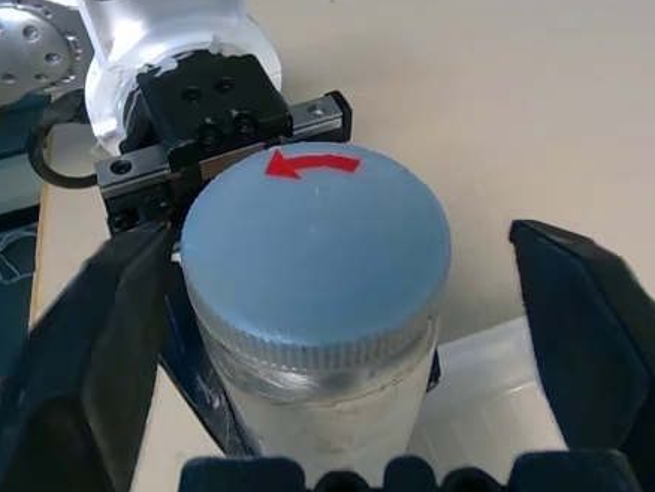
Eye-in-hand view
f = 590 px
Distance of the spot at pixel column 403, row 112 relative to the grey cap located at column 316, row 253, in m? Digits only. 0.297
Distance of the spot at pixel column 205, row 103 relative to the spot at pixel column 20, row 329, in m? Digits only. 1.180
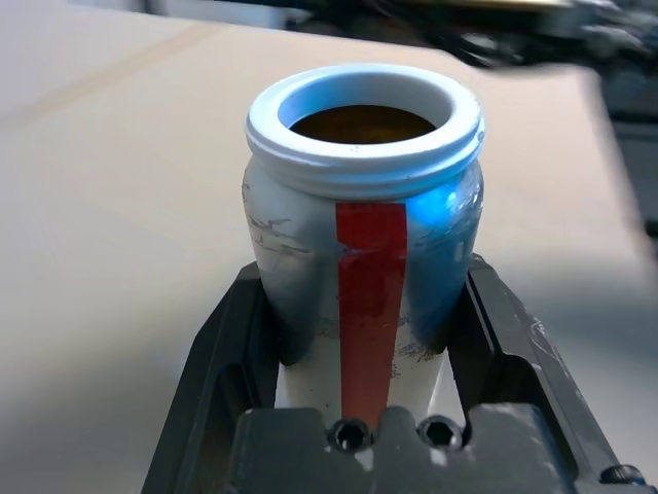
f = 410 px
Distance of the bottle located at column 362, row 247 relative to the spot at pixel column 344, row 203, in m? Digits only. 0.008
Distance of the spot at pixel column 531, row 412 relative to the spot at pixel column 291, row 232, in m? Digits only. 0.049
